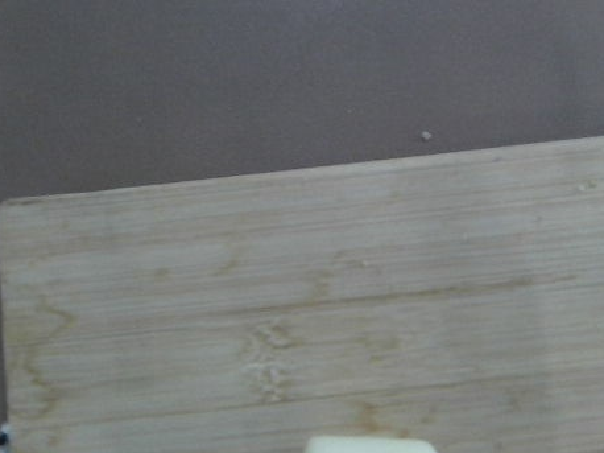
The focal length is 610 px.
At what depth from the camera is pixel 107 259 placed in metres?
0.17

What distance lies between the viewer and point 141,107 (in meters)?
0.19

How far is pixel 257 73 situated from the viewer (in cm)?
19.5

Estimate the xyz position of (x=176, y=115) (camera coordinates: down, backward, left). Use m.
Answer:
(-0.035, -0.194, 0.040)

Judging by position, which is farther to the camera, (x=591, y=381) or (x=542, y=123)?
(x=542, y=123)

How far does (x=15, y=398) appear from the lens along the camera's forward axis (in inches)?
6.76

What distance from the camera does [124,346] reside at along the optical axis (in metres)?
0.17

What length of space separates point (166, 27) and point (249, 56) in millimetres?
29

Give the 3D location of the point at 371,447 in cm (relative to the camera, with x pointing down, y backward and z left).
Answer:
(5.1, -14.4, -1.6)

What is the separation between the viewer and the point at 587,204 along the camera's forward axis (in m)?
0.17

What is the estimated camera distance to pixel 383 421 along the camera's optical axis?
0.17 m

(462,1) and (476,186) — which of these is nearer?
(476,186)

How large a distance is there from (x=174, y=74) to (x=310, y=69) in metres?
0.04

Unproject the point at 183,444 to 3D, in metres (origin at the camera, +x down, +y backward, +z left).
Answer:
(0.060, -0.170, 0.032)

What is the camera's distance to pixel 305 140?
19.3cm

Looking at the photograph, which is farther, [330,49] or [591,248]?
[330,49]

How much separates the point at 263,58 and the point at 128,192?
61mm

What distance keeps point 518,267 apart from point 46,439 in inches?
5.50

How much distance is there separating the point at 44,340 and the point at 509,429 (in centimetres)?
13.2

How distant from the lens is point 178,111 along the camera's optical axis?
0.19 meters

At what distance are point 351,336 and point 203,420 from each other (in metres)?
0.05
